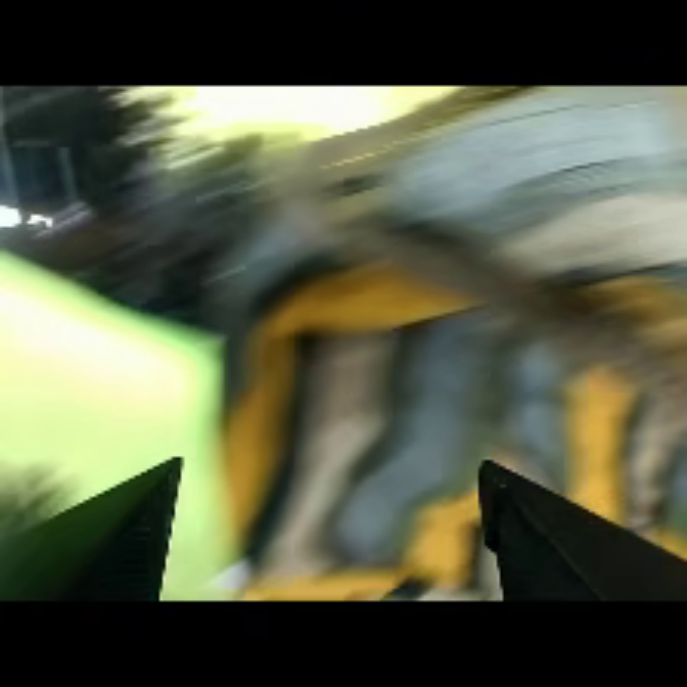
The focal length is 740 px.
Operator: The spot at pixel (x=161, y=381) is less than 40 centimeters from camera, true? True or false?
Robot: true
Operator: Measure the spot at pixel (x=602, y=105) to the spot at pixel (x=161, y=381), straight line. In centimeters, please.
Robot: 20.7 centimeters
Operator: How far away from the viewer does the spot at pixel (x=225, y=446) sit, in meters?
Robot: 0.290 meters
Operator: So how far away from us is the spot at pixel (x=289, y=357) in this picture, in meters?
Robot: 0.286 meters
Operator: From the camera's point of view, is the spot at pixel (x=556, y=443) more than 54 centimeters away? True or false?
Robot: false
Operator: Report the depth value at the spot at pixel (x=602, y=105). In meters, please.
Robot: 0.298 meters
